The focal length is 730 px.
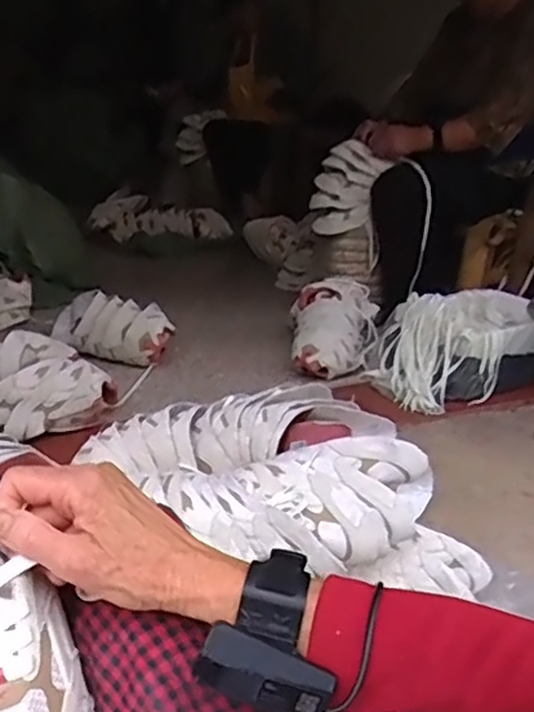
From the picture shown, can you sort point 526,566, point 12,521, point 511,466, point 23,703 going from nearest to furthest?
point 23,703, point 12,521, point 526,566, point 511,466

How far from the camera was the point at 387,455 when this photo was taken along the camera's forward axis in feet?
3.167

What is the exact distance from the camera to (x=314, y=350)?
65.89 inches

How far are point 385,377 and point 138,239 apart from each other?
4.461ft

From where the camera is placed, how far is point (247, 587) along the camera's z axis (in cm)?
38.2

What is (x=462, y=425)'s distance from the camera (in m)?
1.598

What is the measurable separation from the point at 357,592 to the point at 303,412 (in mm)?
683

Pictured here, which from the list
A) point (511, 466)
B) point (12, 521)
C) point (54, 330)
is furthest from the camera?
point (54, 330)

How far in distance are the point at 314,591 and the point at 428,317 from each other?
4.474ft

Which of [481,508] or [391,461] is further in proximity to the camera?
[481,508]

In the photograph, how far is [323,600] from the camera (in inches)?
15.05

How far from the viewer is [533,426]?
1629 millimetres

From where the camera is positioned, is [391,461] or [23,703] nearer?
[23,703]

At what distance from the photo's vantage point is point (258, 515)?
895 mm

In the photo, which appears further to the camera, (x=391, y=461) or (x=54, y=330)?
(x=54, y=330)

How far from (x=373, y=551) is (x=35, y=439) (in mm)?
715

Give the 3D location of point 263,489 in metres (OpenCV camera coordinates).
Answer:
(-0.004, 0.172, 0.913)

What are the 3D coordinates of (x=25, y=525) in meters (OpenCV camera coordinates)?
(-0.131, 0.092, 0.381)

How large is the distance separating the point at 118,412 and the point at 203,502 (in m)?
0.618

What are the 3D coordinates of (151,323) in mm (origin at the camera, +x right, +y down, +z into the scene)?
(-274, -70, 1748)

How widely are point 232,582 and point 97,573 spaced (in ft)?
0.241

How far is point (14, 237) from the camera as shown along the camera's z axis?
2.212 m

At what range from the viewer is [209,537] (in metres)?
0.882
